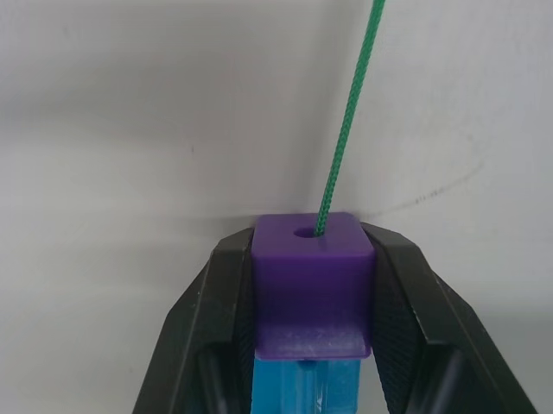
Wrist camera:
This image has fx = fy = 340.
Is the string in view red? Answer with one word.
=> No
Estimate the camera's range to the purple block at column 312, row 280. Answer in metres. Just the number.
=> 0.077
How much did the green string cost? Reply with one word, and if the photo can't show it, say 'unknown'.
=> Unknown
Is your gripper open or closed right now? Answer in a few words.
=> Closed on a purple block
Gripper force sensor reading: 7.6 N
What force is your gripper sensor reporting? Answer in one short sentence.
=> My gripper force sensor reads 7.6 N.
